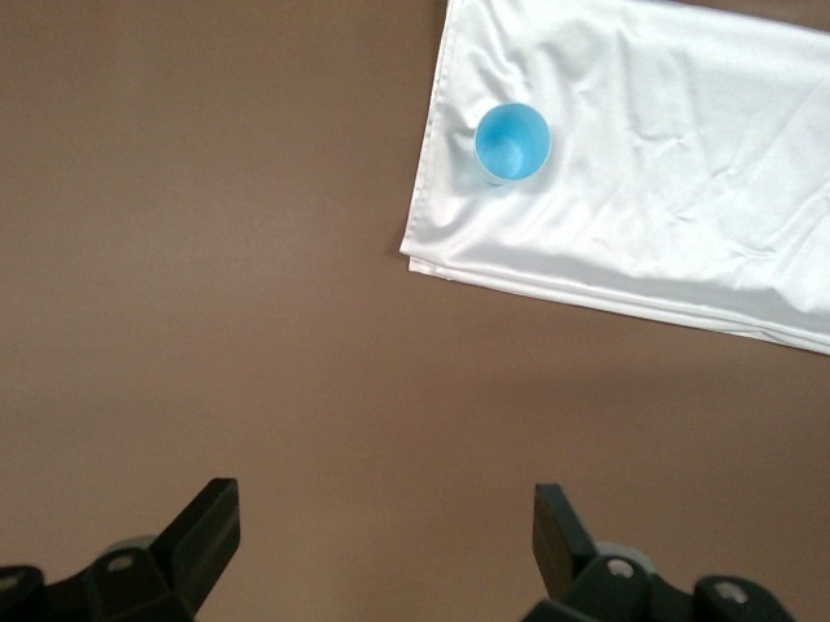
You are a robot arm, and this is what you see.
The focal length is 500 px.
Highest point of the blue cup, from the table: 6.2 centimetres
